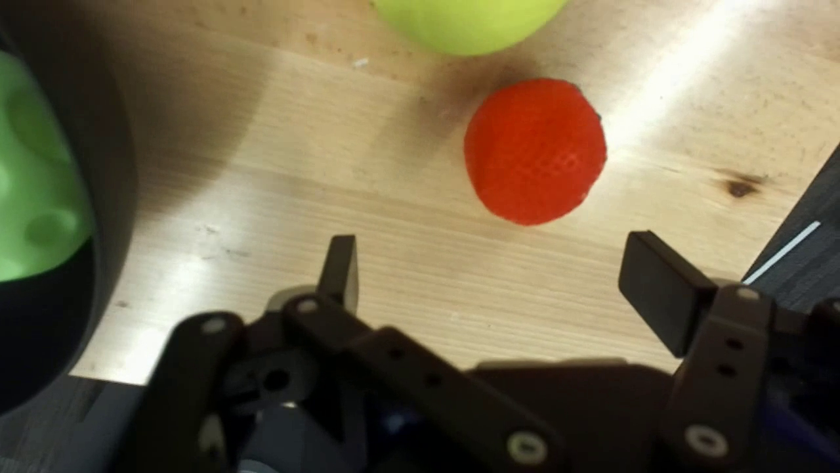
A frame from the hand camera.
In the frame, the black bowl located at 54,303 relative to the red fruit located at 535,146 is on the left.
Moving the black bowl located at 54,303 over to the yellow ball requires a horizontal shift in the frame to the right.
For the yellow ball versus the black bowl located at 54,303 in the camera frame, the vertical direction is up.
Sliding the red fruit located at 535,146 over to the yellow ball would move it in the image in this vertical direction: up.
